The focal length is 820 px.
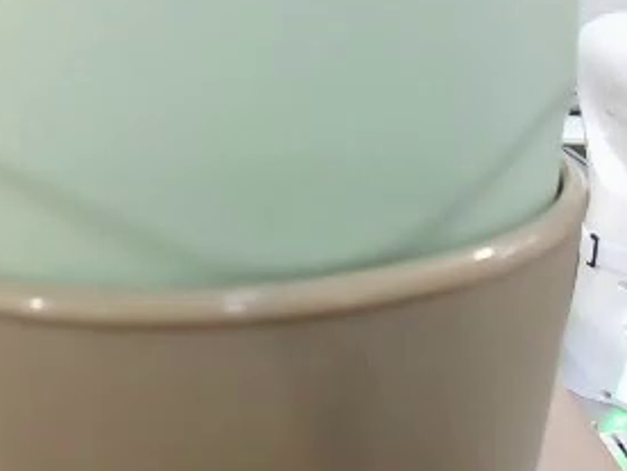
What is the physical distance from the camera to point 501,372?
2.94 inches

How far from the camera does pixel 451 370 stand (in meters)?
0.070

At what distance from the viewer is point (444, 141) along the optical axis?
6.6cm

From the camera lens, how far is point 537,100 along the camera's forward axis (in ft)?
0.236

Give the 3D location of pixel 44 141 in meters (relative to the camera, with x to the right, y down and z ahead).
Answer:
(-0.020, -0.007, 0.060)

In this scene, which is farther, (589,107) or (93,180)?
(589,107)

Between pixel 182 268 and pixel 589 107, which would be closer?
pixel 182 268

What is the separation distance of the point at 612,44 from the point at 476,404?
79.3 centimetres

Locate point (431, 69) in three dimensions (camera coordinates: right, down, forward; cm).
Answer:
(0.9, -1.3, 6.3)

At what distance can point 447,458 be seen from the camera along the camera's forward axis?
0.074m

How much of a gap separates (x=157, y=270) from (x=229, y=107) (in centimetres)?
1.4

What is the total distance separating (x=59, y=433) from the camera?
0.214ft

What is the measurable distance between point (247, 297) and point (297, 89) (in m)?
0.016

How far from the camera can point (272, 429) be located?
0.065 meters

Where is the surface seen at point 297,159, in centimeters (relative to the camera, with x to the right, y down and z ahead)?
(-0.1, -0.6, 6.2)

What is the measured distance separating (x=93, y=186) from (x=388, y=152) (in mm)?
23

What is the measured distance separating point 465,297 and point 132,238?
0.091 ft

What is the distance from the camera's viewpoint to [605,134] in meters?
0.813

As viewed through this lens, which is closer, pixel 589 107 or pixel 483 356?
pixel 483 356

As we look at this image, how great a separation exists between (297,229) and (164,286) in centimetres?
1.1

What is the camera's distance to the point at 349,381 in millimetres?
66
